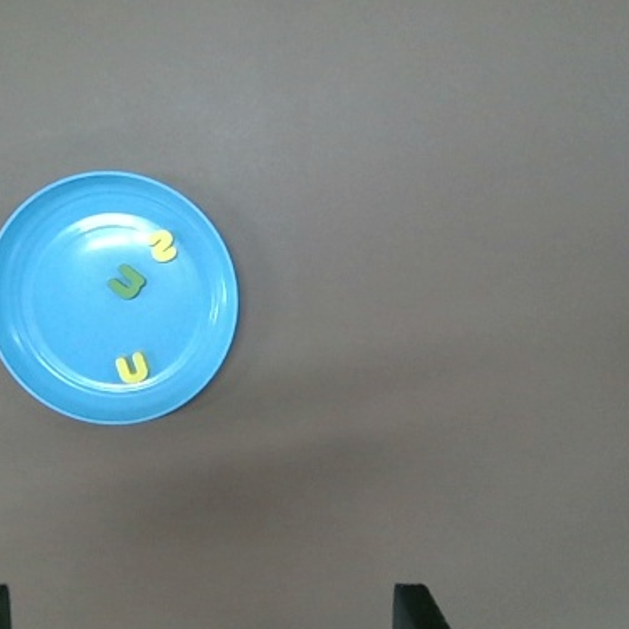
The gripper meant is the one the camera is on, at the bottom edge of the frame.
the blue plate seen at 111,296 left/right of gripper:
Left
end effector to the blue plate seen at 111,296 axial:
0.367 m
